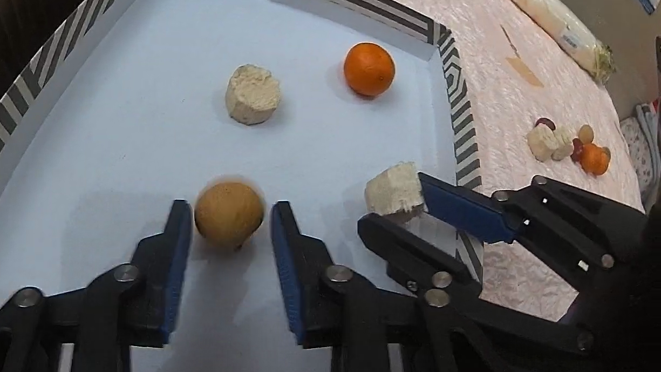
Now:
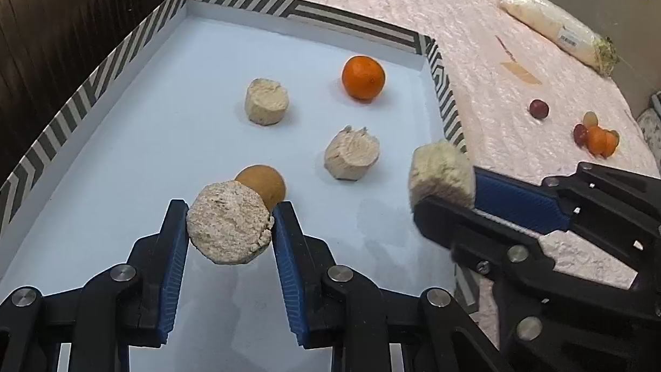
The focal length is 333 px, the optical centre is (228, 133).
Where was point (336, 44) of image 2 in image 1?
[337, 19]
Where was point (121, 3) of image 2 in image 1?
out of view
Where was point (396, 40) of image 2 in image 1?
[406, 24]
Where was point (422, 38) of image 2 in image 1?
[437, 27]
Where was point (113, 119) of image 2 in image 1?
[63, 108]
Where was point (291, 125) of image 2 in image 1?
[280, 124]
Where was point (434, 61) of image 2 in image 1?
[447, 56]
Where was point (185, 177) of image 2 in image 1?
[150, 193]
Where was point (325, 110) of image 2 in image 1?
[321, 106]
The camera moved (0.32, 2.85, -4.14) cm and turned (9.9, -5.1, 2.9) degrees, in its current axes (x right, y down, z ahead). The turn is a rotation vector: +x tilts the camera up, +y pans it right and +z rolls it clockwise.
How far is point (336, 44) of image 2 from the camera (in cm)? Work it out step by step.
Match in image 1: (337, 19)
Lens distortion: too large to triangulate
Estimated depth ≈ 26.8 cm
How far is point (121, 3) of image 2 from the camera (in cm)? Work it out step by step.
Match in image 1: out of view, so can't triangulate
Estimated depth ≈ 48.2 cm
